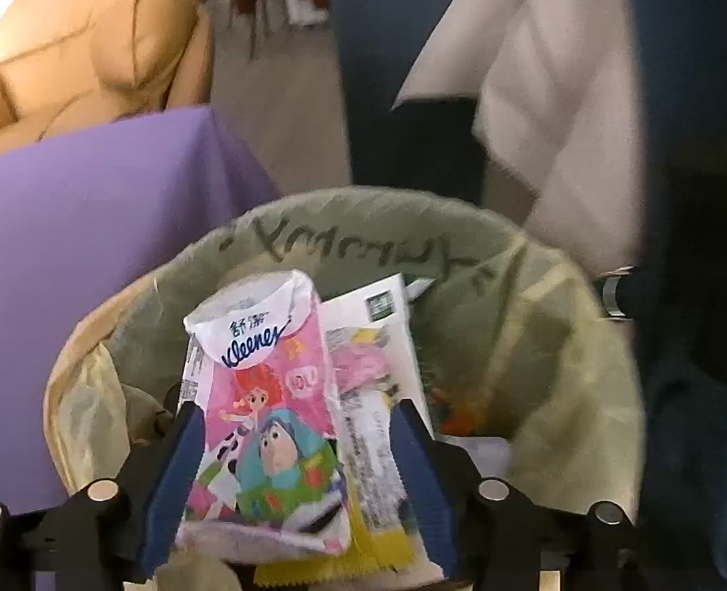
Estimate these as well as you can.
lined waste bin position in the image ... (550, 325)
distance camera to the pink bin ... no pink bin visible
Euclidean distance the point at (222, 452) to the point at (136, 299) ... 8 cm
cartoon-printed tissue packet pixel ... (269, 426)
